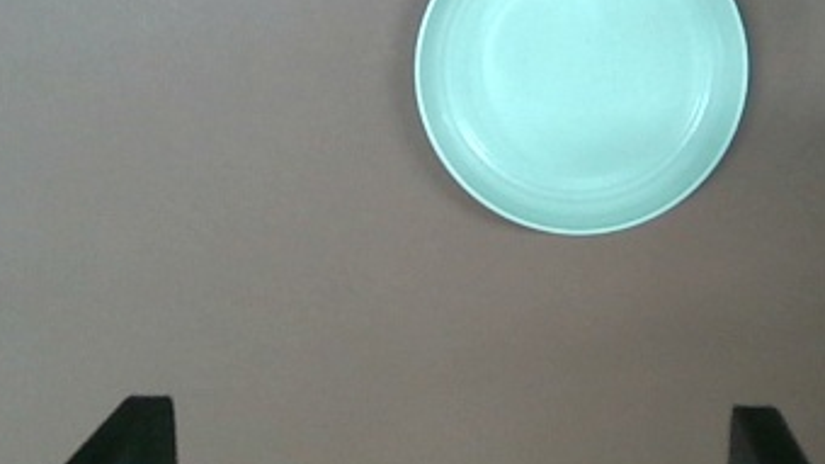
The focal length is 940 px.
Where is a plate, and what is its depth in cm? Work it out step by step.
Location: (578, 69)
Edge pixels: (416, 69), (748, 69)
Apparent span = 748 - 416 = 332 px
Physical span ~ 18.7 cm
Distance from the camera = focal length * physical span / apparent span = 940 * 18.7 / 332 = 52.9 cm
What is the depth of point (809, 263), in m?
0.561
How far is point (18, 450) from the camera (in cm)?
59.8
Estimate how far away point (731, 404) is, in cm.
60.4
